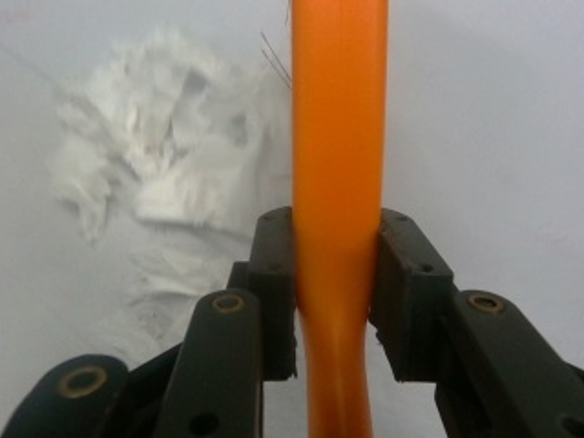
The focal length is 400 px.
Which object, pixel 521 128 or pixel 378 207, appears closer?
pixel 378 207

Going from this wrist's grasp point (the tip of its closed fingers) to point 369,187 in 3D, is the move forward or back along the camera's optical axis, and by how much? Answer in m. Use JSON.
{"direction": "back", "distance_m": 0.021}

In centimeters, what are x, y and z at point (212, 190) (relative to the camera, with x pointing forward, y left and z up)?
(19.3, 3.8, 1.4)

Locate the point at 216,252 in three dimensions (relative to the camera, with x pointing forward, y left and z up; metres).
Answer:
(0.190, 0.036, -0.016)

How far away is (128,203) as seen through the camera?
0.202 m

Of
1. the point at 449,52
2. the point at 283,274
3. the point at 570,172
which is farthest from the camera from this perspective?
the point at 449,52

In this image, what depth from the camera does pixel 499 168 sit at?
19.1 cm

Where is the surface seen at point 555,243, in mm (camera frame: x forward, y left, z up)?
(179, -120, -11)

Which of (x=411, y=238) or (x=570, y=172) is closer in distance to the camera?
(x=411, y=238)

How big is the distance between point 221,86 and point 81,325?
0.141 metres

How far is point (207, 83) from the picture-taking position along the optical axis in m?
0.219

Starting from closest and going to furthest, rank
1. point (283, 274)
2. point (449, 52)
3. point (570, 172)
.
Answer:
point (283, 274), point (570, 172), point (449, 52)

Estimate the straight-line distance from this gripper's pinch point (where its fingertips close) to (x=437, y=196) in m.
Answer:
0.099

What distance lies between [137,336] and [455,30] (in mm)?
228

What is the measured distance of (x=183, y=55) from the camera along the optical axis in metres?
0.226

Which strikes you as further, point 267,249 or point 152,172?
point 152,172

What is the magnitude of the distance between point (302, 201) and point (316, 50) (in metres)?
0.033

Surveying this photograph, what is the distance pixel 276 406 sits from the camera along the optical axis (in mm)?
169

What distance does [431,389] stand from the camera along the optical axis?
0.166 m

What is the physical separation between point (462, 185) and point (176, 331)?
0.151 m

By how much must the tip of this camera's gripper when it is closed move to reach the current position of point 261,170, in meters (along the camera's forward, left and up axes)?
(0.085, 0.025, 0.030)

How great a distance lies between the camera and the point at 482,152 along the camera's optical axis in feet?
0.636

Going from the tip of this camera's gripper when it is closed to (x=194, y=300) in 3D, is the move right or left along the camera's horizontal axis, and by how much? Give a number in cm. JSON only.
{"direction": "left", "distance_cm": 5.5}

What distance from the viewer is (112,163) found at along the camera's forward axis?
21.1 cm

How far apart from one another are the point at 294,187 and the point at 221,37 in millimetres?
170

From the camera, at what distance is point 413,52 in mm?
213
